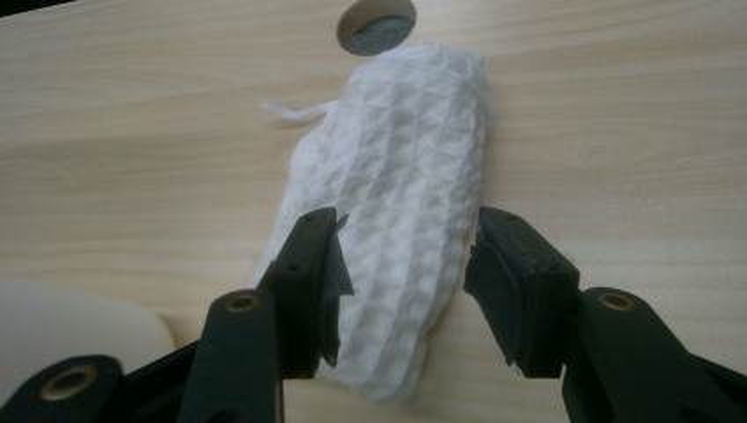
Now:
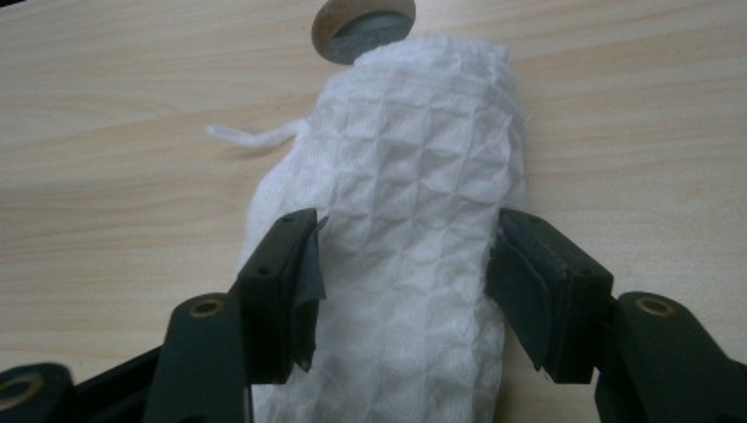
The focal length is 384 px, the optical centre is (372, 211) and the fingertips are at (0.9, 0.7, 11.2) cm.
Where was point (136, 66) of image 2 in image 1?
[198, 49]
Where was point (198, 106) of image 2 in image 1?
[248, 83]
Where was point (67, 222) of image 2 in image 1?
[144, 164]
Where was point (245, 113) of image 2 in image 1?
[284, 89]
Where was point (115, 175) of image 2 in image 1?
[182, 131]
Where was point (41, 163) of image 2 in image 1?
[123, 120]
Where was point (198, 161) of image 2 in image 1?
[248, 123]
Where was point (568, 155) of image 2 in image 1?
[512, 126]
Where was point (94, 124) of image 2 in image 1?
[165, 93]
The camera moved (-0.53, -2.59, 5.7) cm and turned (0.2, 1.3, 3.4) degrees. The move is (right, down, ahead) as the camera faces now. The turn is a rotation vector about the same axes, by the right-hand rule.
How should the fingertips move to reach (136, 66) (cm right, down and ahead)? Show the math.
Same point in image 1: (198, 49)
Lens distortion: small
With the camera's turn undone = (198, 49) rotated by (-0.2, -1.3, -3.4) degrees = (178, 60)
Parallax in x = 178 - 136 = 42 px
Pixels from centre = 178 - 372 = -194 px
Depth = (focal length * move right - pixels from centre * move ahead) / parallax = (384 * (-0.53) - (-194) * 5.7) / 42 = (-203.52 - (-1105.8)) / 42 = 902.28 / 42 = 21.5 cm
Right of the camera = (x - centre x) * depth / focal length = (136 - 372) * 21.5 / 384 = -13.2 cm
Down from the camera = (y - centre y) * depth / focal length = (66 - 211) * 21.5 / 384 = -8.1 cm
From the fingertips = (right, down, depth) - fingertips = (-13.2, -8.1, 21.5) - (0.9, 0.7, 11.2) = (-14.1, -8.8, 10.3) cm
Would closing now pinch that exact spot? no
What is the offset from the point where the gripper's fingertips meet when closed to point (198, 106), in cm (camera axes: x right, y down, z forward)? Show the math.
Same point in image 1: (248, 83)
Lens distortion: small
With the camera's turn undone = (248, 83) rotated by (-0.2, -1.3, -3.4) degrees = (231, 91)
Parallax in x = 231 - 198 = 33 px
Pixels from centre = 231 - 372 = -141 px
Depth = (focal length * move right - pixels from centre * move ahead) / parallax = (384 * (-0.53) - (-141) * 5.7) / 33 = (-203.52 - (-803.7)) / 33 = 600.18 / 33 = 18.2 cm
Right of the camera = (x - centre x) * depth / focal length = (198 - 372) * 18.2 / 384 = -8.2 cm
Down from the camera = (y - centre y) * depth / focal length = (106 - 211) * 18.2 / 384 = -5.0 cm
From the fingertips = (right, down, depth) - fingertips = (-8.2, -5.0, 18.2) - (0.9, 0.7, 11.2) = (-9.1, -5.7, 7.0) cm
Would closing now pinch that exact spot? no
